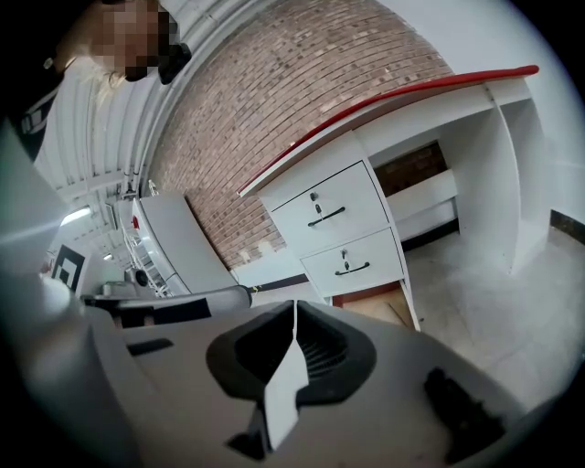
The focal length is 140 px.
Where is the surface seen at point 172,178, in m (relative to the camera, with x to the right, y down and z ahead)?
(-1.671, -0.752, 1.438)

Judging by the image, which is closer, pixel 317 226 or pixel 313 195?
pixel 313 195

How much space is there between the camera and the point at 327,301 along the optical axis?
1.691ft

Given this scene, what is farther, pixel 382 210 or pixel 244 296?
pixel 382 210

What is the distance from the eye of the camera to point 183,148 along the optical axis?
118.6 centimetres

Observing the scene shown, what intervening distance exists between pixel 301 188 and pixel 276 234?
2.724 feet

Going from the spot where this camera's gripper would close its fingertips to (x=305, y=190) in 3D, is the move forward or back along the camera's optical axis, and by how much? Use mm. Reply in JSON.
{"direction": "forward", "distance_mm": 269}

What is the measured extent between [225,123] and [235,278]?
5.467 ft

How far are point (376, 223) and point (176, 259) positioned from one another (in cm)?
160.9

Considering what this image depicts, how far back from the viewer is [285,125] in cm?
81.0

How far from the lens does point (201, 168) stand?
1193 mm

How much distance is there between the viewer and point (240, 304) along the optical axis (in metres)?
0.102

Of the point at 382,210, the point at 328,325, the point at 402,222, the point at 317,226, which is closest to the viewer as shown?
the point at 328,325

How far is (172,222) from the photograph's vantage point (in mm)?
1173

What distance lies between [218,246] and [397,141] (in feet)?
5.821

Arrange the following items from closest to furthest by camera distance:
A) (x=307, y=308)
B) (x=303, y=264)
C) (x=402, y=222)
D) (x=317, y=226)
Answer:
1. (x=307, y=308)
2. (x=317, y=226)
3. (x=303, y=264)
4. (x=402, y=222)

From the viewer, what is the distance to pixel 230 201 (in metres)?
1.217

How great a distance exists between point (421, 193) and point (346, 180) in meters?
0.589

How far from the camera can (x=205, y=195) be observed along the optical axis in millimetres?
1308

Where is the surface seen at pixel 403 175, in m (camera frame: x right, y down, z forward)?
(0.663, -0.356, 0.683)

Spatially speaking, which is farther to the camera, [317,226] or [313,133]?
[317,226]

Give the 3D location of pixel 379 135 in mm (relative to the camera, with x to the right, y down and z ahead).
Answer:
(207, -241, 265)

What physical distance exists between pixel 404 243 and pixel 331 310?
98.5 centimetres

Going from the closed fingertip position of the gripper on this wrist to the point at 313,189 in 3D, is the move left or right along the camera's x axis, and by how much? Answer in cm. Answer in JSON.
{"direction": "right", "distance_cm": 5.5}

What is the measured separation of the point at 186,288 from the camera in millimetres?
1091

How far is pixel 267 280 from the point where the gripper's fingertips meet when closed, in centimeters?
141.8

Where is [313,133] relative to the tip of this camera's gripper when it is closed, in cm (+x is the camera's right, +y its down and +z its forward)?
(4.7, -26.6, 14.9)
